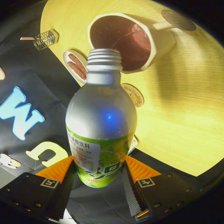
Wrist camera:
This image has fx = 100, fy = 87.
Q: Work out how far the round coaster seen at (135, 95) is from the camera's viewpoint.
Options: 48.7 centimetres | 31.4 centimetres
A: 31.4 centimetres
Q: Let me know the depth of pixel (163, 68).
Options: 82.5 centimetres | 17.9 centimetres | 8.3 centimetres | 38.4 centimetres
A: 17.9 centimetres
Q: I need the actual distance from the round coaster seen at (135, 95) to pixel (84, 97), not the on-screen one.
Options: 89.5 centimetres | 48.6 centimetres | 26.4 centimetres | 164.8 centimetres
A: 26.4 centimetres
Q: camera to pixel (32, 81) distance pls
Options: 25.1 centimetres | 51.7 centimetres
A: 51.7 centimetres
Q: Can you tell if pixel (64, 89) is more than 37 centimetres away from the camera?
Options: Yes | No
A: Yes
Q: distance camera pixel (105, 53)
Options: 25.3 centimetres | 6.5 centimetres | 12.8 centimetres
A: 6.5 centimetres
